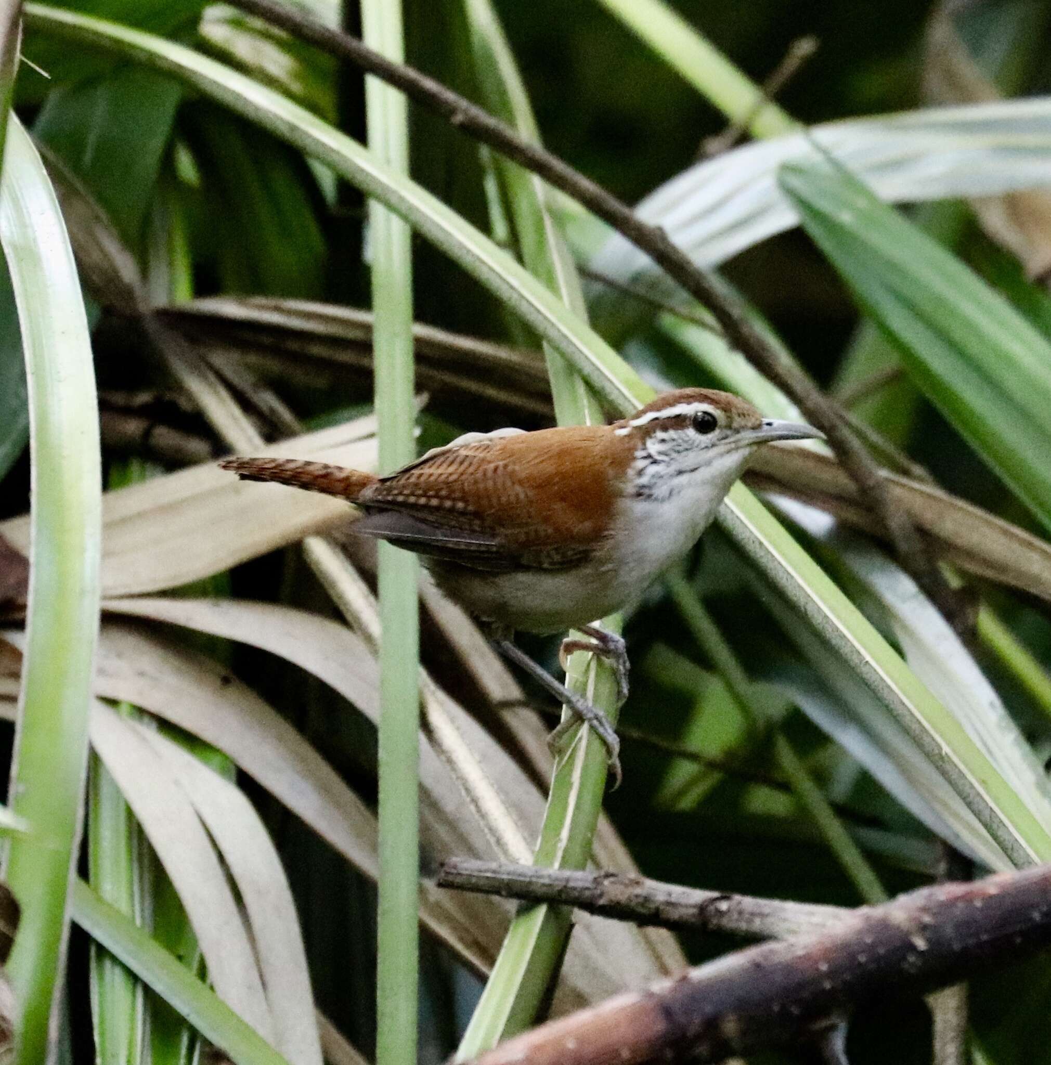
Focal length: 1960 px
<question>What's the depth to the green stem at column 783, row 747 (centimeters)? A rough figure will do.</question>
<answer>approximately 50 centimeters</answer>
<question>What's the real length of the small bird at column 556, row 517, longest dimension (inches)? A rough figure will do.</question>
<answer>approximately 6 inches</answer>
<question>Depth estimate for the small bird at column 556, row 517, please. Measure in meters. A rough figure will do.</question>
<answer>approximately 0.47 meters</answer>
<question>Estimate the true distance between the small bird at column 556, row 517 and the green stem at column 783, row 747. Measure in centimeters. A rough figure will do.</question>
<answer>approximately 9 centimeters</answer>
